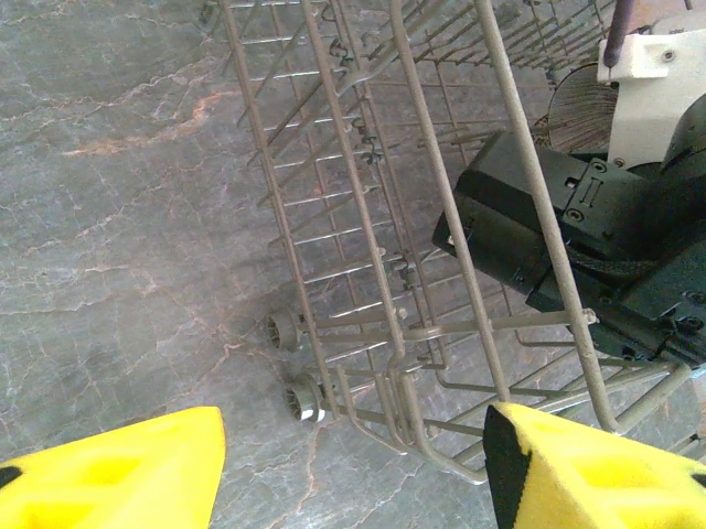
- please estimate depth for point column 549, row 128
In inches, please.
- 14.1 inches
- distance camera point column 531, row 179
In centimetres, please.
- 13.3 centimetres
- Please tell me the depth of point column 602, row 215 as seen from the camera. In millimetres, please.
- 184 millimetres
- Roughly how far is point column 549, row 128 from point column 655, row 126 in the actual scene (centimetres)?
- 13.6 centimetres
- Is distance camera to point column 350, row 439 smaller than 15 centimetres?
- no
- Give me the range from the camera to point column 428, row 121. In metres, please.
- 0.165 metres
